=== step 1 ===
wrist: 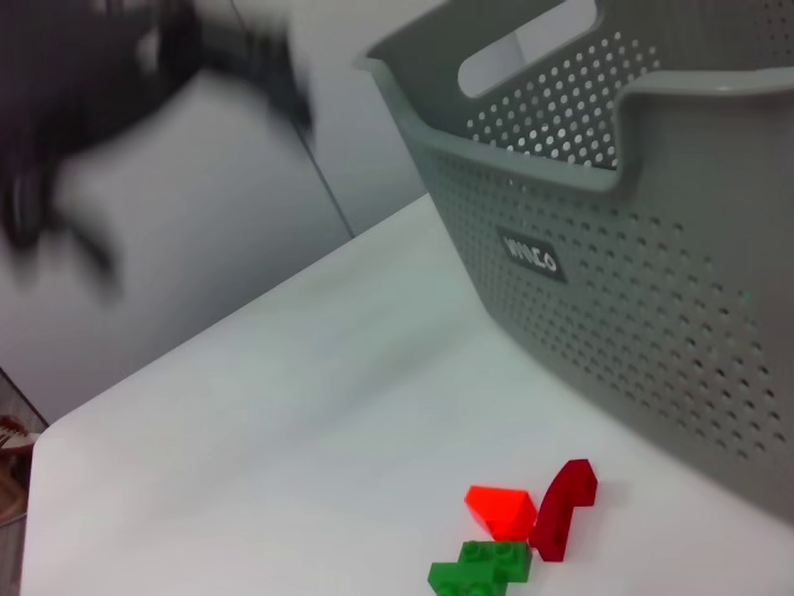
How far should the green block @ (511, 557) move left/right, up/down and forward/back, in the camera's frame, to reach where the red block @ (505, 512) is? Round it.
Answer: Left by 0 cm, up by 1 cm and forward by 2 cm
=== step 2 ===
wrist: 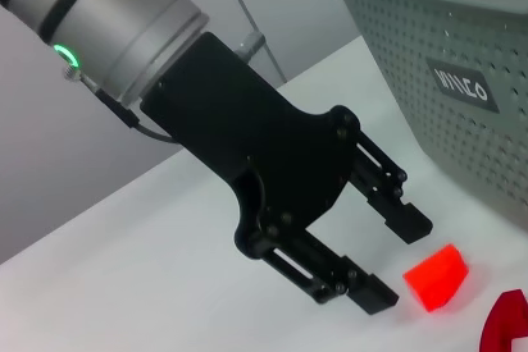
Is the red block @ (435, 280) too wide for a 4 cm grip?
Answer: No
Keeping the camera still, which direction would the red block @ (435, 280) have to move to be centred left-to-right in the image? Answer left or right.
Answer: Left
